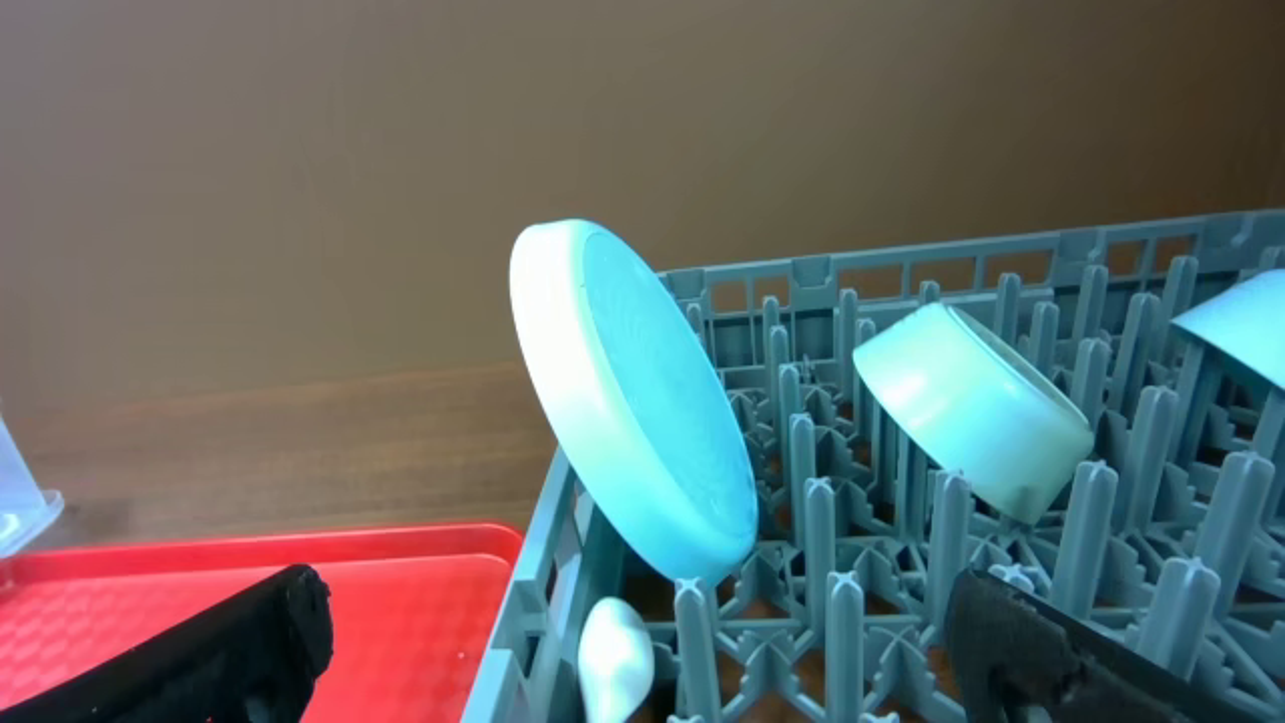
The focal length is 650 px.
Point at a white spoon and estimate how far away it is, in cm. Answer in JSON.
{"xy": [613, 661], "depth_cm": 25.3}
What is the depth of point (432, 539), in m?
0.40
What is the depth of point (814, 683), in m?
0.29
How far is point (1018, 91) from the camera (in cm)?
53.1
